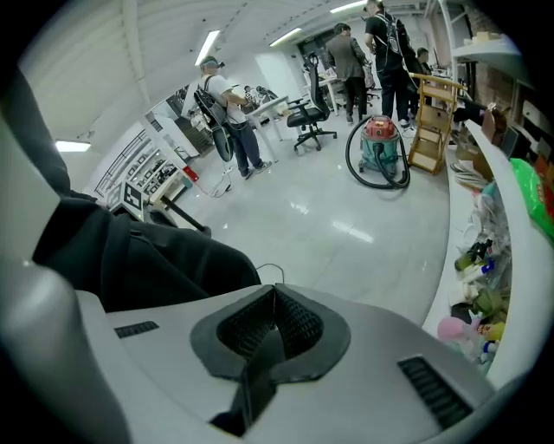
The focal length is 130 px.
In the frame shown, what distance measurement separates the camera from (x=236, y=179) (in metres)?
2.188

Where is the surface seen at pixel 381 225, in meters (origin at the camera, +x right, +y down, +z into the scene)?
(0.747, 0.034, 0.763)

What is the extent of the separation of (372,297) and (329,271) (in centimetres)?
29.7

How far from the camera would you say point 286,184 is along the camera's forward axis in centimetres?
147.8

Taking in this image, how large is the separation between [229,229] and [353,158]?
1.614 m

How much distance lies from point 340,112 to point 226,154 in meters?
2.733

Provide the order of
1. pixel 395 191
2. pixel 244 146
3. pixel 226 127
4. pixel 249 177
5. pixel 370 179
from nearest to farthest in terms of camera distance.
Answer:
pixel 395 191
pixel 370 179
pixel 226 127
pixel 244 146
pixel 249 177

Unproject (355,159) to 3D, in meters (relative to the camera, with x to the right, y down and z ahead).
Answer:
(0.899, -0.671, 1.235)

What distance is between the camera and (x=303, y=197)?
124.3cm

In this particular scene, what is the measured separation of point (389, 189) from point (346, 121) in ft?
6.102

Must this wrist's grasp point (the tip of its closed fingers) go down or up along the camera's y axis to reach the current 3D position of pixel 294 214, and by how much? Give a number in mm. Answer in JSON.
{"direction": "up", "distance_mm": 102}

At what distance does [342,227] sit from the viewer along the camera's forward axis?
2.936 feet

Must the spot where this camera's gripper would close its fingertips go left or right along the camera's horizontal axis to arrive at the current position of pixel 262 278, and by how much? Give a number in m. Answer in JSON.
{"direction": "left", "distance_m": 0.075}

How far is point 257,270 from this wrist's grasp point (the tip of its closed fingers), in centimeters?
96.3

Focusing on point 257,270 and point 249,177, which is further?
point 249,177

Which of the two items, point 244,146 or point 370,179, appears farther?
point 244,146

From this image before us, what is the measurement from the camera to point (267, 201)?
56.87 inches

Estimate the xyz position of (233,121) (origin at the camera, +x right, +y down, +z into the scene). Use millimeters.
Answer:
(-485, -1183, 1332)

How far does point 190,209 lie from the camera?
95.74 inches

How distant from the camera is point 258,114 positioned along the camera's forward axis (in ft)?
4.645

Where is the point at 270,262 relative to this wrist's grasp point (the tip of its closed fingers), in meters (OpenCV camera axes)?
(-0.017, 0.275, 0.887)

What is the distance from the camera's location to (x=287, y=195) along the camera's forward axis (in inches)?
53.47

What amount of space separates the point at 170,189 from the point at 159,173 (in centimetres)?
62.7

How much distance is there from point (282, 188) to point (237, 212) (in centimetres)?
61.7

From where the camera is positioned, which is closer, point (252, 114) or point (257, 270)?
point (257, 270)

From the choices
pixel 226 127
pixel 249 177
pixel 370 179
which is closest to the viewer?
pixel 370 179

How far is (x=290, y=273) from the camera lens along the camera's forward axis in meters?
0.873
